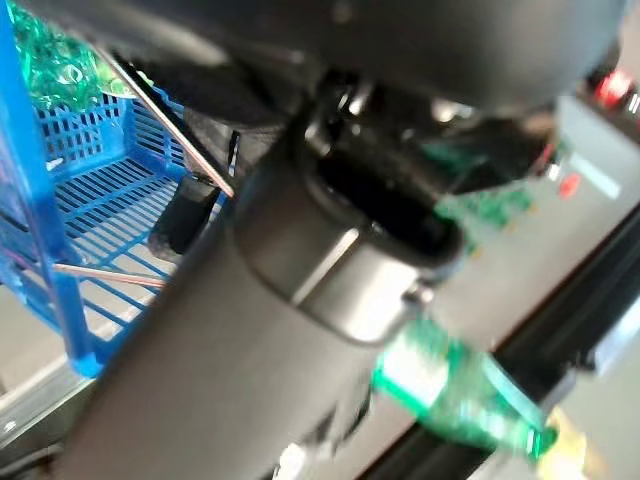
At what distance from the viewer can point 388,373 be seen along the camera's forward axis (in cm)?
18.0

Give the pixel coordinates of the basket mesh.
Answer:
(95,200)

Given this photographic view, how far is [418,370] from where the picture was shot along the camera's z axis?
0.177 meters

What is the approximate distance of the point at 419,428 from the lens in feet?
1.618

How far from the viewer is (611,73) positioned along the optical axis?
589mm

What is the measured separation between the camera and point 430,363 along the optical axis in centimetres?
17.7
